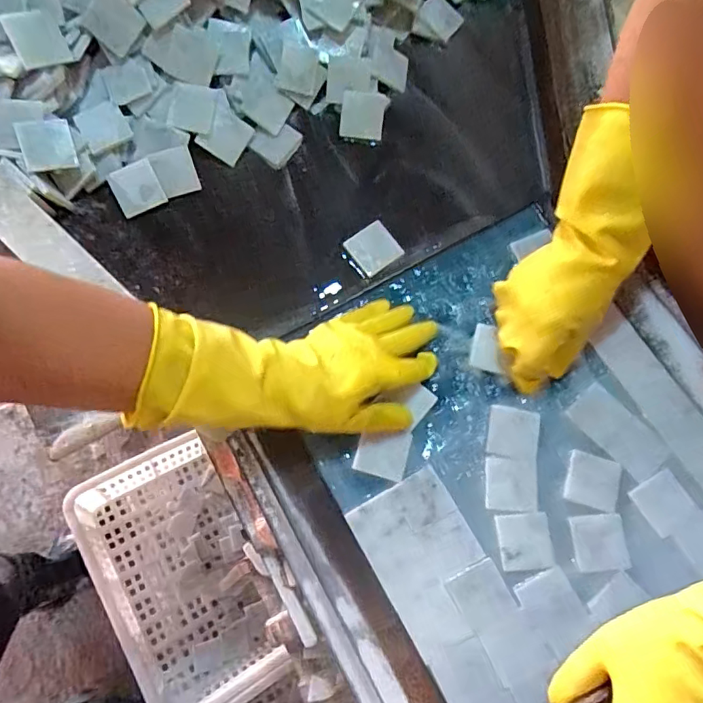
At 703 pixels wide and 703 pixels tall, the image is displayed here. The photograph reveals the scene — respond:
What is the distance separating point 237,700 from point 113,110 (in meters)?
0.882

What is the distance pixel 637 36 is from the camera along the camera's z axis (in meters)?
0.386

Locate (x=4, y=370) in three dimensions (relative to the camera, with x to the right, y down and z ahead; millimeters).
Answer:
(-212, 12, 316)

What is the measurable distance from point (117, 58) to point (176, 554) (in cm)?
86.7

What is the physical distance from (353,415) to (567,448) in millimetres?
216

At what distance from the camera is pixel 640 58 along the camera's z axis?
1.327ft

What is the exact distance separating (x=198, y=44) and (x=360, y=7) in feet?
0.591

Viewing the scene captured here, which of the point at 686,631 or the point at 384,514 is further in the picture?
the point at 384,514

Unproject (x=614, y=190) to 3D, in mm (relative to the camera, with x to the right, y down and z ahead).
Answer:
(210, -129, 413)

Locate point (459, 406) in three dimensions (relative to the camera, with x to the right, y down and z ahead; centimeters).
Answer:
(11.1, 5.6, 53.1)

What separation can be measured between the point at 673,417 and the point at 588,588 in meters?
0.185

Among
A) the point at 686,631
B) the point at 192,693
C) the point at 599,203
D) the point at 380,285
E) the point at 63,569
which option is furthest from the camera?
the point at 63,569

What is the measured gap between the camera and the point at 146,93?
1.840ft

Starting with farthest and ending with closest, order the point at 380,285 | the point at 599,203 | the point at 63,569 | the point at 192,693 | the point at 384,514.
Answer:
the point at 63,569
the point at 192,693
the point at 380,285
the point at 384,514
the point at 599,203

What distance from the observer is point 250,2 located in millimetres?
566

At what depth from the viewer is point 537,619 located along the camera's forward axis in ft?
1.522

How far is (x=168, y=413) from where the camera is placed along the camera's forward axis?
394mm

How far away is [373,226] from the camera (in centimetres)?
57.6

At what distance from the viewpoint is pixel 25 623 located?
3.633 feet

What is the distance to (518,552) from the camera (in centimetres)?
48.4

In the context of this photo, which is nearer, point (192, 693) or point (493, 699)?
point (493, 699)
